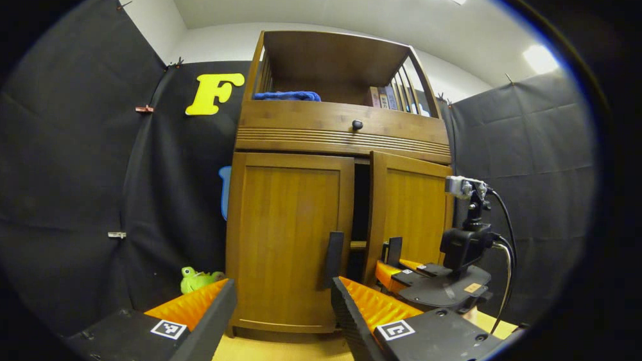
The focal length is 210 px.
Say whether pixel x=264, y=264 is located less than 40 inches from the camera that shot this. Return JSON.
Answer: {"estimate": true}
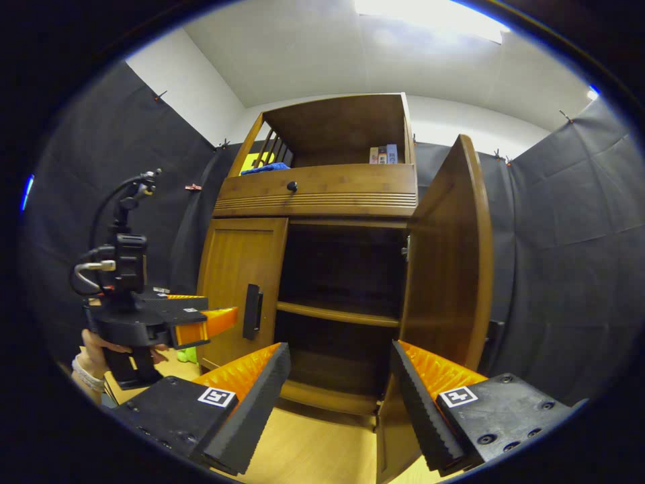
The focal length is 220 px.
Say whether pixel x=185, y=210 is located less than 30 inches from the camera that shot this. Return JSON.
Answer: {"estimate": false}
